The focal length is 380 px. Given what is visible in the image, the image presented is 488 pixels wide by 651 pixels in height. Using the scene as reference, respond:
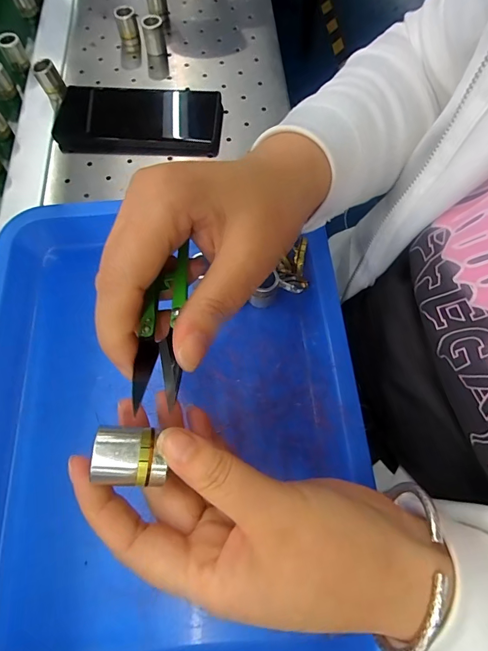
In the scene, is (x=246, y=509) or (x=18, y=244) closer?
(x=246, y=509)

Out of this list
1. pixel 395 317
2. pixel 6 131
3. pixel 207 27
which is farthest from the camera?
pixel 207 27

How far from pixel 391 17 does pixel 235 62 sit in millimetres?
1787

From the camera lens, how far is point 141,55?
43.3 centimetres

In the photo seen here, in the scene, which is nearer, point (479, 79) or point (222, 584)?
point (222, 584)

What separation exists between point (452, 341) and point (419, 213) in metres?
0.080

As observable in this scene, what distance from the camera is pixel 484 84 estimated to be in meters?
0.187

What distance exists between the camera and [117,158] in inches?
14.49

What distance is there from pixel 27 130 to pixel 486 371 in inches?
18.87

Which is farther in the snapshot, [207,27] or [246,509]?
[207,27]

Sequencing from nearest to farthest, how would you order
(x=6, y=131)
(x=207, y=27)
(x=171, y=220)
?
(x=171, y=220) < (x=6, y=131) < (x=207, y=27)

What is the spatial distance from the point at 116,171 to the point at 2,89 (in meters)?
0.180

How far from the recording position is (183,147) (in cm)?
36.1

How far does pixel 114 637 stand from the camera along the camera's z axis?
0.229 m

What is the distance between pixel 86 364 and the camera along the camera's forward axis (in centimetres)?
28.2

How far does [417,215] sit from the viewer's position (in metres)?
0.230

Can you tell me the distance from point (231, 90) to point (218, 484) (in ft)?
1.314

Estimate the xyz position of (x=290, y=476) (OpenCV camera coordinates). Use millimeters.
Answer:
(28, 92, 235)

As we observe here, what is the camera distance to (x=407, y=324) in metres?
0.264

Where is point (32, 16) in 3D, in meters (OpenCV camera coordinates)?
(-0.271, -0.394, 0.460)

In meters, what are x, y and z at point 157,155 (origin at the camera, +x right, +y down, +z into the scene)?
(-0.088, -0.170, 0.370)

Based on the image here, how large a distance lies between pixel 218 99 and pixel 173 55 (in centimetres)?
9.1

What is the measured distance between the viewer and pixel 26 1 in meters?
0.450
